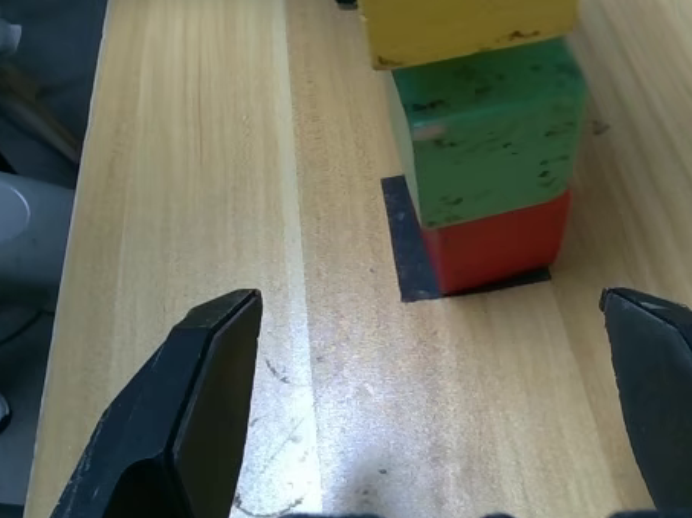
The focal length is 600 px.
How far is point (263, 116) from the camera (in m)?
0.258
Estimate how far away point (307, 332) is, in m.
0.201
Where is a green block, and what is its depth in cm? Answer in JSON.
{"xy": [492, 127], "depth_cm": 13.8}
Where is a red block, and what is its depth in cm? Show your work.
Location: (495, 248)
Endpoints: (431, 263), (564, 227)
Size in the image = √((564 − 431)² + (263 − 227)²) = 138 px
Physical size ≈ 4.2 cm
Depth = focal length × physical size / size in the image = 600 × 4.2 / 138 = 18.3 cm
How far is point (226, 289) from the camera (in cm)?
21.4
